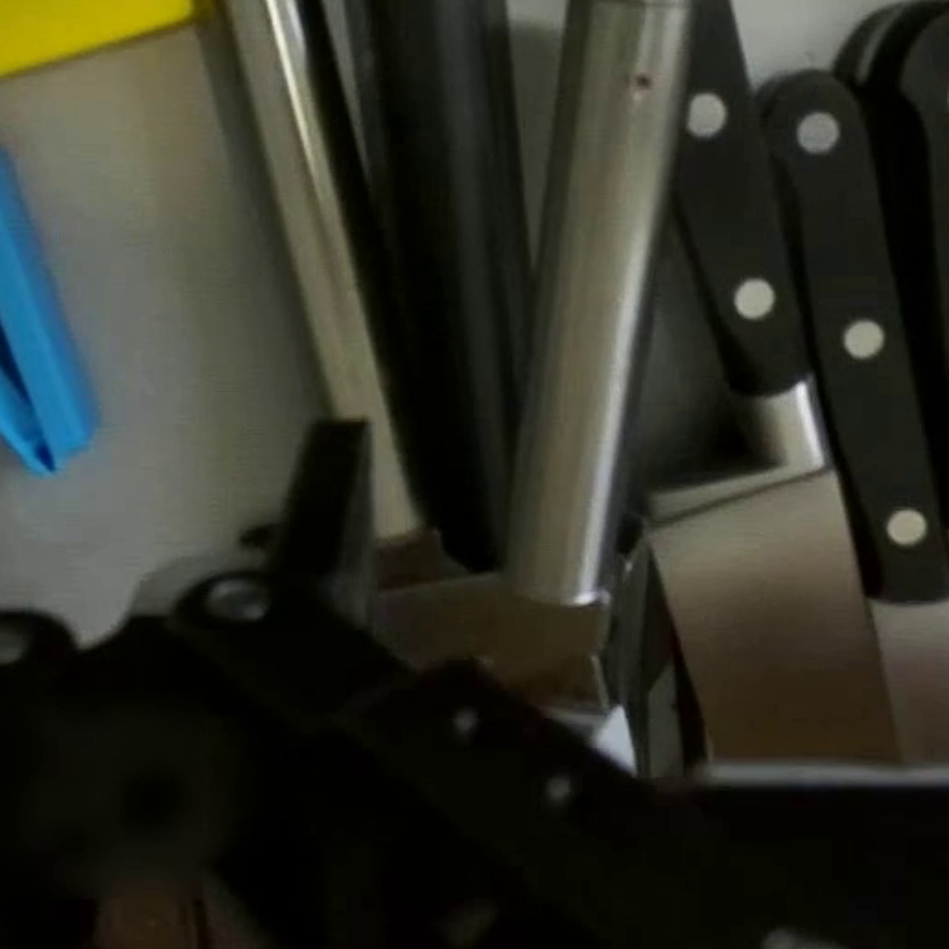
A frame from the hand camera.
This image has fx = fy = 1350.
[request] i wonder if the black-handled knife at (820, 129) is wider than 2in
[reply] No.
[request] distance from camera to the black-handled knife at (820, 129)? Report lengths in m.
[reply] 0.232m.
